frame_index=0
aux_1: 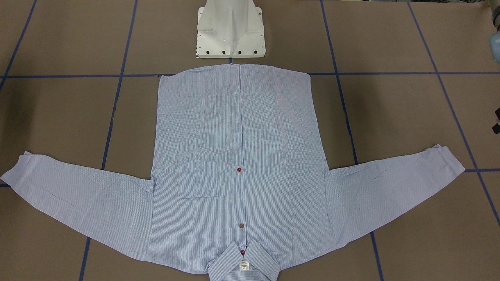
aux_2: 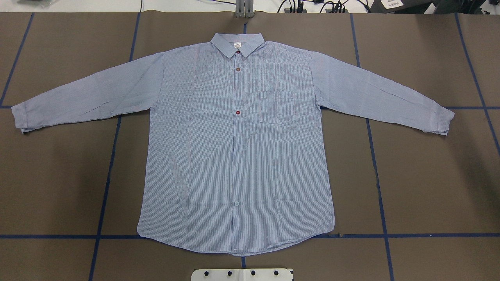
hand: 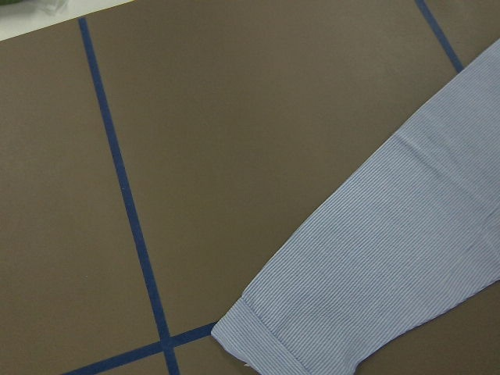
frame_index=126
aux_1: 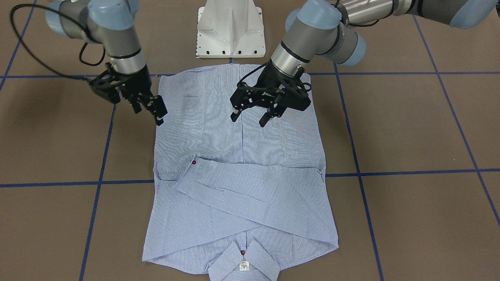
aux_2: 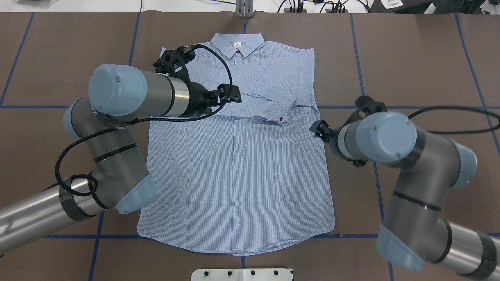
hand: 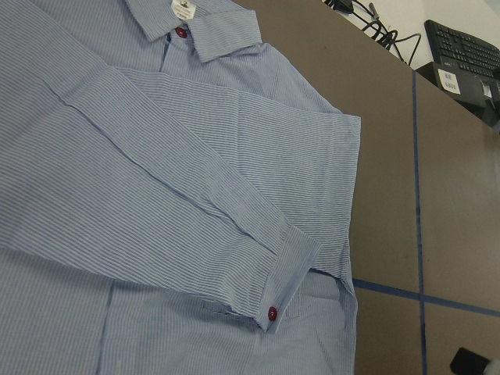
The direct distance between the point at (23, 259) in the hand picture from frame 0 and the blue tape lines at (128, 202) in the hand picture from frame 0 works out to 12 centimetres.
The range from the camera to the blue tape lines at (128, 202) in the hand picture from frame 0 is 36 centimetres.
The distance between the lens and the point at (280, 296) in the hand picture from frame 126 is 37 centimetres.
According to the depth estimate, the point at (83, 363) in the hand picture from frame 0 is 33 centimetres from the camera.
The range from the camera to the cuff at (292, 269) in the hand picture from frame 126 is 39 centimetres.
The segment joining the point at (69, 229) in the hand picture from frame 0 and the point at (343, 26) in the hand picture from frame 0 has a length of 37 centimetres.
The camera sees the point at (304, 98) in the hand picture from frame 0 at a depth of 39 centimetres.
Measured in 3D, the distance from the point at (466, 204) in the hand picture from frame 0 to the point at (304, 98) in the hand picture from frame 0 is 19 centimetres.
